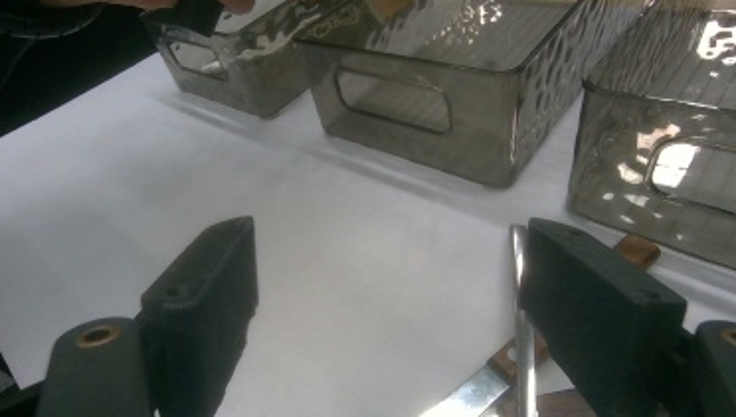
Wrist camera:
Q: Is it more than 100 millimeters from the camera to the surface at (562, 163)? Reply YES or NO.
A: YES
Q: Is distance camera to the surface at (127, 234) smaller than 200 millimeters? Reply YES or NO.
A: NO
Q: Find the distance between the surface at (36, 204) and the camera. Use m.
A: 0.336
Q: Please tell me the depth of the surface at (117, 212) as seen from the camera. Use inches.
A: 12.2
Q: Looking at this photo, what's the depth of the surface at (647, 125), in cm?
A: 17.5
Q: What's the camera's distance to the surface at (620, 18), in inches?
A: 12.6
